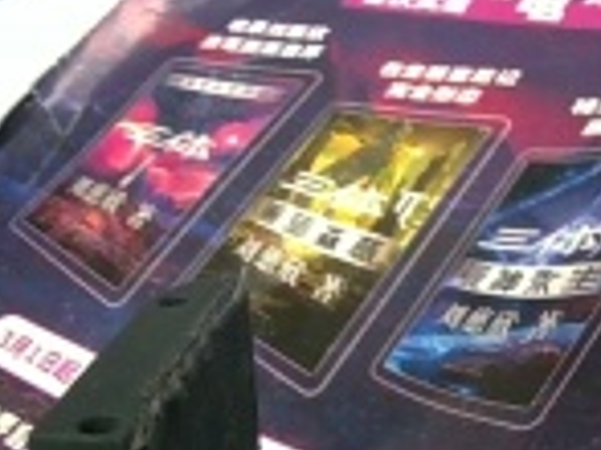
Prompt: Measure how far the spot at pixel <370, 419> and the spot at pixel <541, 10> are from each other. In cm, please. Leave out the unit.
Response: 10.6

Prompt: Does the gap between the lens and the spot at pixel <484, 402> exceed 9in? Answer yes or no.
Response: no

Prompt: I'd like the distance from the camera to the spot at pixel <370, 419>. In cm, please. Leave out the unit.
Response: 14.1

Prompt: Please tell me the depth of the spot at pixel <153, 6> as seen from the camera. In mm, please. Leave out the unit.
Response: 237

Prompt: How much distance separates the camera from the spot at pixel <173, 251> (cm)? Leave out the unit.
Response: 18.1

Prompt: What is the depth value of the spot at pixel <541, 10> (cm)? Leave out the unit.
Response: 19.7

